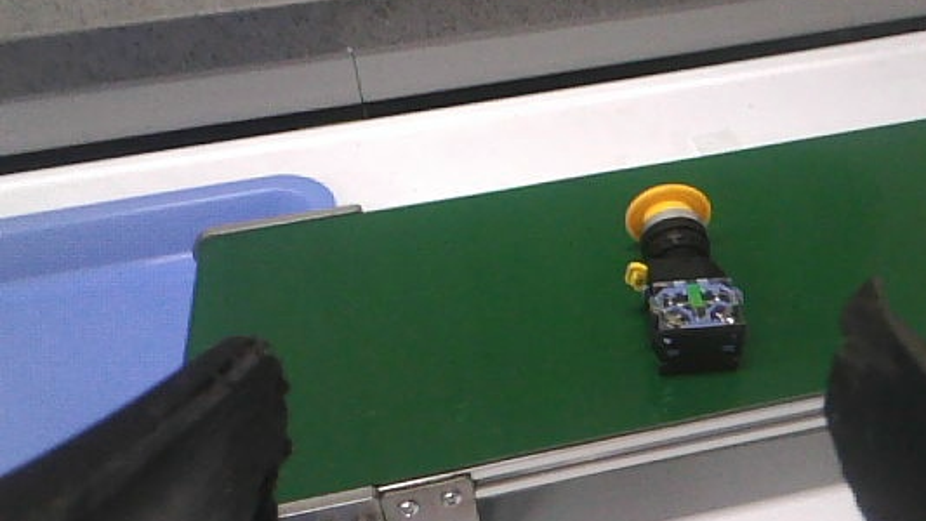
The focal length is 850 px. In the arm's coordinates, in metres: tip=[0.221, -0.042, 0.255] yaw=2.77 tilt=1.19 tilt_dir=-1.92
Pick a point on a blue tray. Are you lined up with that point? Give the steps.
Blue tray: at (98, 275)
Where the gripper would land if lowered straight down: below the picture
Gap right in the picture ~ -0.252 m
Gap up in the picture ~ 0.254 m
Picture right, in the arm's axes = (cos(yaw), sin(yaw)) = (cos(2.77), sin(2.77)) = (-0.932, 0.363)
Picture up, in the arm's axes = (-sin(yaw), cos(yaw)) = (-0.363, -0.932)
Move = gap right * picture right + gap up * picture up = -0.252 * (-0.932, 0.363) + 0.254 * (-0.363, -0.932) = (0.143, -0.328) m
New position = tip + move = (0.221, -0.042) + (0.143, -0.328) = (0.364, -0.370) m
Length of the move = sqrt(0.143**2 + (-0.328)**2) = 0.358 m
Lined up (within 0.02 m)? 0.358 >= 0.02, so no
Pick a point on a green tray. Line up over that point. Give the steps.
Green tray: at (461, 332)
Where the gripper would land if lowered straight down: below the picture
Gap right in the picture ~ -0.041 m
Gap up in the picture ~ 0.163 m
Picture right, in the arm's axes = (cos(yaw), sin(yaw)) = (cos(2.77), sin(2.77)) = (-0.932, 0.363)
Picture up, in the arm's axes = (-sin(yaw), cos(yaw)) = (-0.363, -0.932)
Move = gap right * picture right + gap up * picture up = -0.041 * (-0.932, 0.363) + 0.163 * (-0.363, -0.932) = (-0.021, -0.167) m
New position = tip + move = (0.221, -0.042) + (-0.021, -0.167) = (0.200, -0.209) m
Length of the move = sqrt((-0.021)**2 + (-0.167)**2) = 0.168 m
Lined up to begin with (within 0.02 m)? 0.168 >= 0.02, so no
